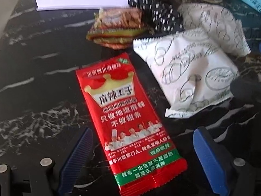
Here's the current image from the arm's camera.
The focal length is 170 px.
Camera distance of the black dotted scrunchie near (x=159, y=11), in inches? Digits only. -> 7.2
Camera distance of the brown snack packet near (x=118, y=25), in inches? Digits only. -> 6.4
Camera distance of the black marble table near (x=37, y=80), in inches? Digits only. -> 6.6
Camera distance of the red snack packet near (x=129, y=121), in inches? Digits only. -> 5.5
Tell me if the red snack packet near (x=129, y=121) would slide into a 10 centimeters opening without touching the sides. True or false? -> true
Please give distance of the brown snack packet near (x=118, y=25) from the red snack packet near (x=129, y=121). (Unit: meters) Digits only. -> 0.094
